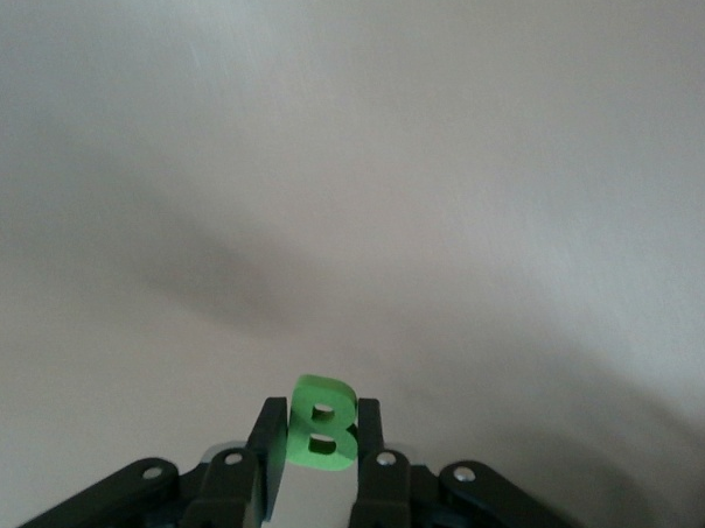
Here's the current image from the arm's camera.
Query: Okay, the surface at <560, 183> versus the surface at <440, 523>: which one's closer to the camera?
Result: the surface at <440, 523>
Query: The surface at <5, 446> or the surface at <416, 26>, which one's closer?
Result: the surface at <416, 26>
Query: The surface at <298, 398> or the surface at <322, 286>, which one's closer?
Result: the surface at <298, 398>
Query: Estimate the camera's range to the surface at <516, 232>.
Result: about 23.2 cm
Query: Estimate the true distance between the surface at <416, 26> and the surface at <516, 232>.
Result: about 11.1 cm
